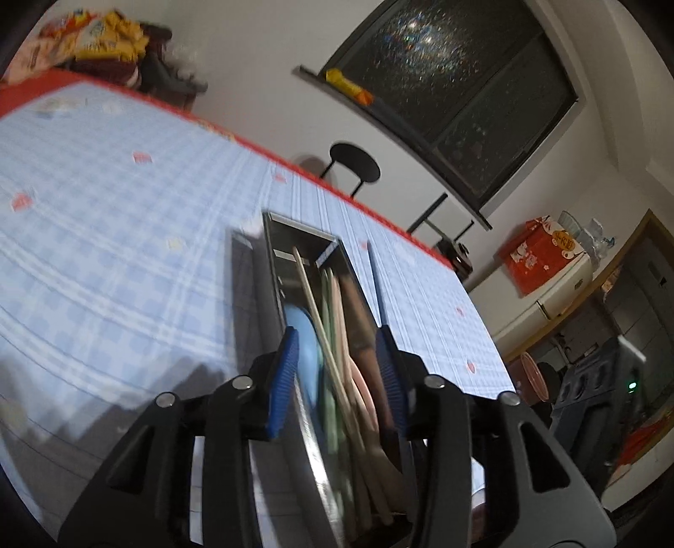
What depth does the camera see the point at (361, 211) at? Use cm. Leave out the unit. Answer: 53.3
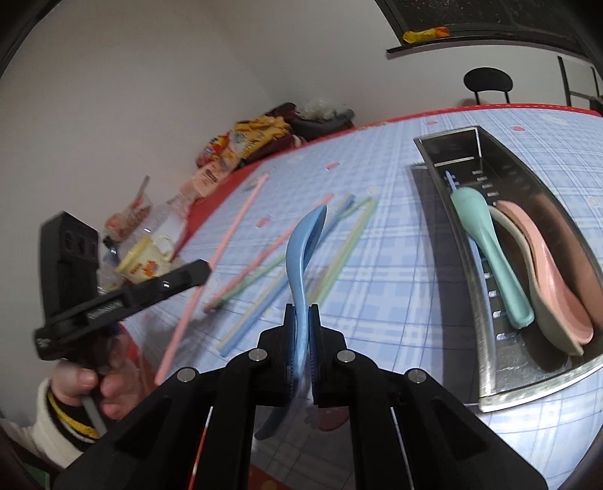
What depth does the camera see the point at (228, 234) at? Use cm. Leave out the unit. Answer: 39.4
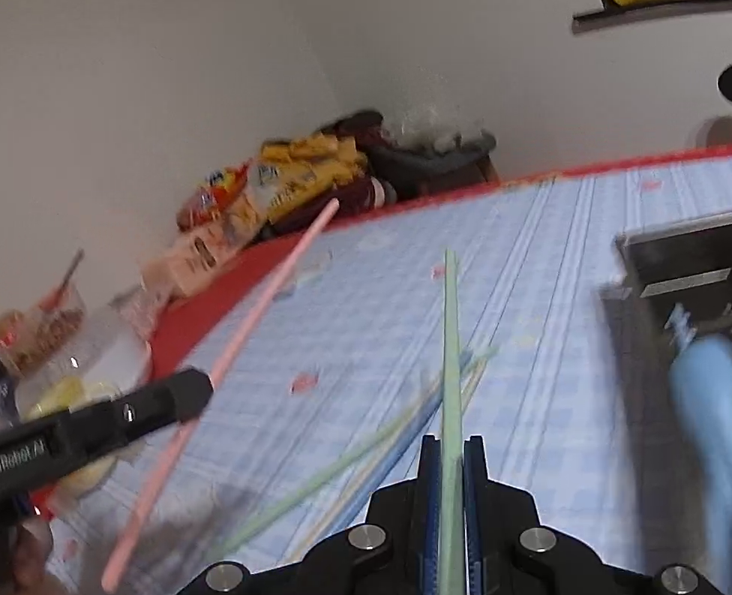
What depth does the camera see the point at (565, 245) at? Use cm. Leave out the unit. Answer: 35.8
